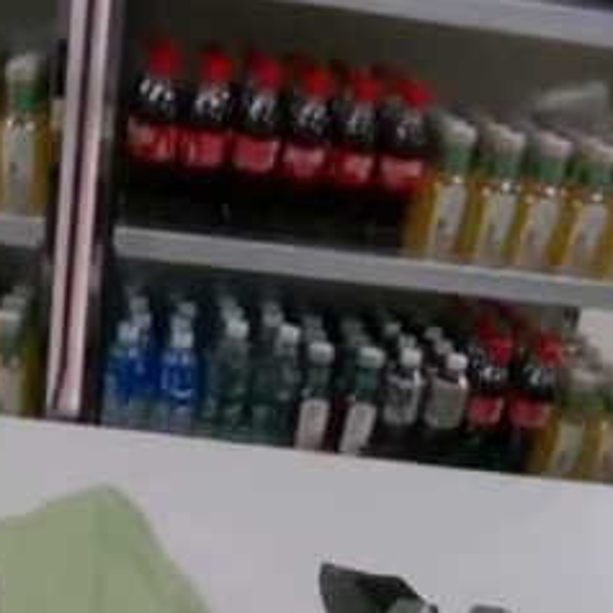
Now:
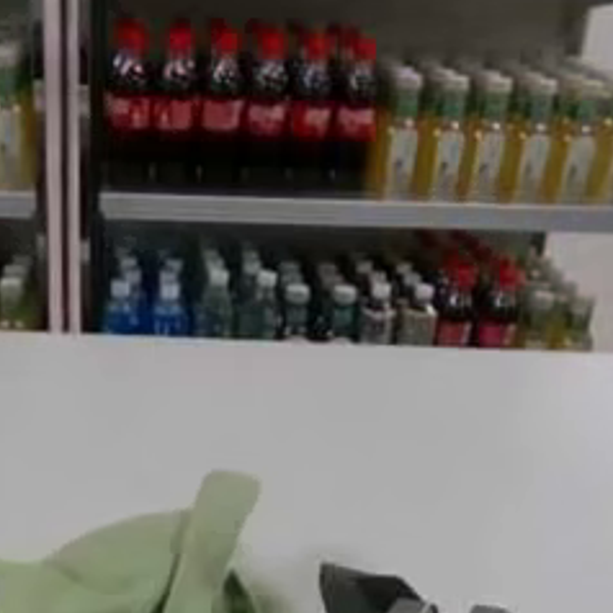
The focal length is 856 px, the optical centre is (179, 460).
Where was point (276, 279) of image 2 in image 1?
[299, 335]
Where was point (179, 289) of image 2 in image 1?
[192, 338]
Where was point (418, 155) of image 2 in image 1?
[464, 216]
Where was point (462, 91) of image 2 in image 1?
[516, 151]
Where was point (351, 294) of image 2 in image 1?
[378, 358]
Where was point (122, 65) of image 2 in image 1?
[150, 91]
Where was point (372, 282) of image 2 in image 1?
[400, 346]
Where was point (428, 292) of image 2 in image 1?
[461, 362]
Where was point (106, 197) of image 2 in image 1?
[121, 232]
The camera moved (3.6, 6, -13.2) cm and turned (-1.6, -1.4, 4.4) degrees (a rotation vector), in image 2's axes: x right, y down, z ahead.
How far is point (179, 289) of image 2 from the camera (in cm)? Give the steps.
Same point in image 1: (192, 338)
Lens distortion: small
With the camera's turn undone = (192, 338) rotated by (1.6, 1.4, -4.4) degrees = (203, 312)
Parallax in x = 203 - 179 = 24 px
Pixels from centre = 203 - 179 = 24 px
Depth = (focal length × move right - pixels from centre × move ahead) / parallax = (856 × 3.6 - 24 × (-13.2)) / 24 = (3081.6 - (-316.8)) / 24 = 3398.4 / 24 = 141.6 cm
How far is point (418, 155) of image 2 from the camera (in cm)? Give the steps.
Same point in image 1: (464, 216)
Lens distortion: small
With the camera's turn undone = (464, 216) rotated by (1.6, 1.4, -4.4) degrees = (469, 165)
Parallax in x = 469 - 418 = 51 px
Pixels from centre = 469 - 179 = 290 px
Depth = (focal length × move right - pixels from centre × move ahead) / parallax = (856 × 3.6 - 290 × (-13.2)) / 51 = (3081.6 - (-3828)) / 51 = 6909.6 / 51 = 135.5 cm
